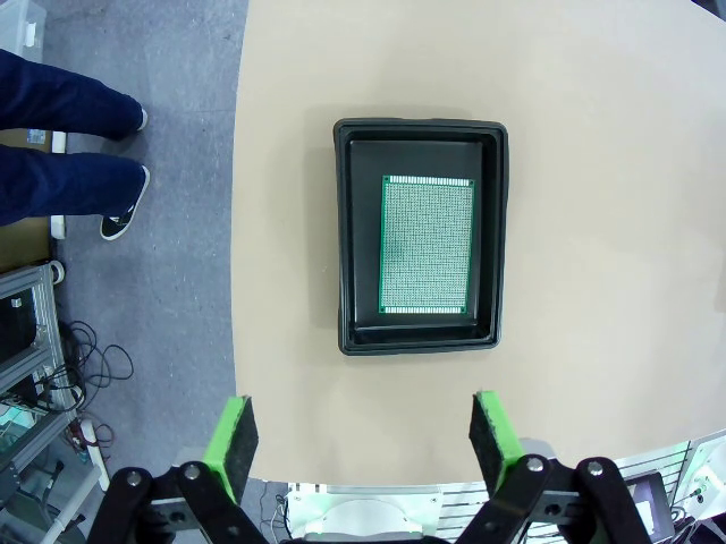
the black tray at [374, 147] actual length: 19 cm
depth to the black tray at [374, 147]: 33 cm
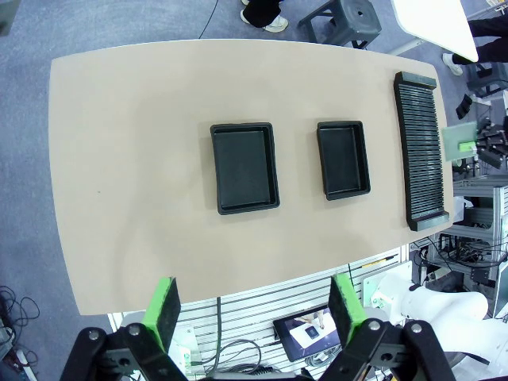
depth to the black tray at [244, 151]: 63 cm
